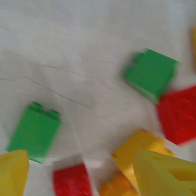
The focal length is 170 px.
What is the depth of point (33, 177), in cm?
15.4
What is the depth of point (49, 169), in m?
0.16
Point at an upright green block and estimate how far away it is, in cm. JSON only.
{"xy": [35, 130], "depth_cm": 13.4}
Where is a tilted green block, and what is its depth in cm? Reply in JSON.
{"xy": [151, 73], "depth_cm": 13.6}
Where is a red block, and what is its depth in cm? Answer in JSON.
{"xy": [182, 114], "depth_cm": 14.7}
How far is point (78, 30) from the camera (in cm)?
14.4
